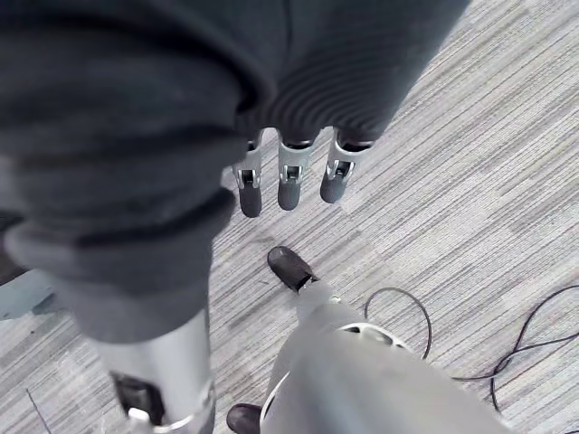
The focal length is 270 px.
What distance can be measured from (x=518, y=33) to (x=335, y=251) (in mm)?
659

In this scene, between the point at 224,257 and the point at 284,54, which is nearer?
the point at 284,54

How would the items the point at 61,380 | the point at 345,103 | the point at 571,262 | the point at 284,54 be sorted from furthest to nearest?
the point at 61,380 > the point at 571,262 > the point at 345,103 > the point at 284,54

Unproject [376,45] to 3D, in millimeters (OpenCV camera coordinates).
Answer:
(22, -41, 61)

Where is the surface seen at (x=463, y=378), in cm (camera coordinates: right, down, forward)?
(41.1, 33.8, 60.4)

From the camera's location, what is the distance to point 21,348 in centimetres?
74.8

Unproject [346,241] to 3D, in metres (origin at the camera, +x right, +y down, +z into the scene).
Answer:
(0.155, 0.033, 0.648)

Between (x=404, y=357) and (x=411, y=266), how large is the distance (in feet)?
1.73

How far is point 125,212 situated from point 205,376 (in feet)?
0.21

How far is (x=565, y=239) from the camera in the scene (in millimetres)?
577

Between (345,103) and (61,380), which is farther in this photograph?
(61,380)

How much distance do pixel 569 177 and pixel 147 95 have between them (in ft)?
2.79

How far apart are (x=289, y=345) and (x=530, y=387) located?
71.1cm

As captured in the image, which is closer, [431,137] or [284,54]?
[284,54]

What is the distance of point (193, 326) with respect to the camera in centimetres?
7.1

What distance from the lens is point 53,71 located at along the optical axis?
0.04 m

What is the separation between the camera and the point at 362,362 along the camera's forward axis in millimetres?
144

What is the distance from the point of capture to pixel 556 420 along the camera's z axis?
1.867ft

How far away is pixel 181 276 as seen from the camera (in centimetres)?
6.3

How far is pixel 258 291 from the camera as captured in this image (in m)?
0.67

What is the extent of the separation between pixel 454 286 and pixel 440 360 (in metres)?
0.17

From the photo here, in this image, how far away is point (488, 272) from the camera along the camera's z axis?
602mm

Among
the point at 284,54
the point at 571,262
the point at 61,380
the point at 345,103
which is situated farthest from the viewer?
the point at 61,380
